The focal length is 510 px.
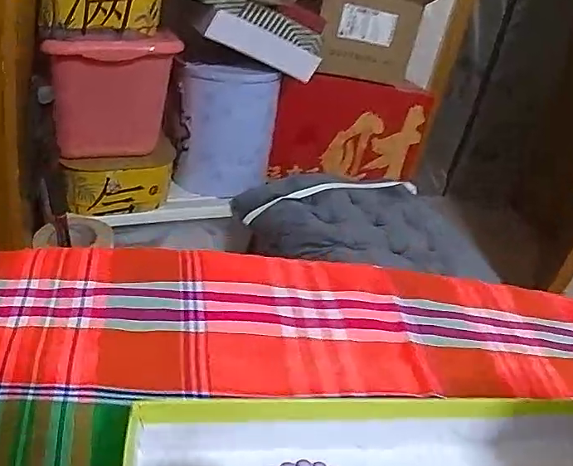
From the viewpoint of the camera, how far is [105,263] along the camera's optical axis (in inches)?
12.31

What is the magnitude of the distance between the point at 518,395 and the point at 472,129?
66.77 inches

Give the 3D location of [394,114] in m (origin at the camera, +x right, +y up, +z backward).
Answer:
(0.247, 0.287, -1.157)

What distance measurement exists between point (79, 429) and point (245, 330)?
111 millimetres

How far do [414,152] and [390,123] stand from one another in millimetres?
117

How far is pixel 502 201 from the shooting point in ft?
6.82

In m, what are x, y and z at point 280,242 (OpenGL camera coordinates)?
(-0.010, -0.016, -0.848)

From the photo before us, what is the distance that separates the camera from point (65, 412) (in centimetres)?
21.0

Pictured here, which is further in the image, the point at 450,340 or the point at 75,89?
the point at 75,89

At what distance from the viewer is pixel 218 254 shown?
33.9 cm

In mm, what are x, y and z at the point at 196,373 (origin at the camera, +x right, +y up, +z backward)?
(-46, -71, -250)

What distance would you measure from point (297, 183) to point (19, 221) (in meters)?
0.52

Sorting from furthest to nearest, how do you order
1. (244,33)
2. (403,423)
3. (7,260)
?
(244,33) > (7,260) > (403,423)

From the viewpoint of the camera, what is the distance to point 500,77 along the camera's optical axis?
1.72 metres

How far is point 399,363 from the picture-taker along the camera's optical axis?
0.29 m

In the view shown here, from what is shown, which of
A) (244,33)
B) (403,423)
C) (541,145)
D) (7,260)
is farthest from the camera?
(541,145)

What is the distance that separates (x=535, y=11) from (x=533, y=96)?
360 millimetres

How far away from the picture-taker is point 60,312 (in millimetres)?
267

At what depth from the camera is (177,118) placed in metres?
0.94

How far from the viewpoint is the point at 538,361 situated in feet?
1.08

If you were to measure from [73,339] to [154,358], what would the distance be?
0.05 meters

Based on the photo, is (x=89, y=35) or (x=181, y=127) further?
(x=181, y=127)

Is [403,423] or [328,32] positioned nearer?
[403,423]
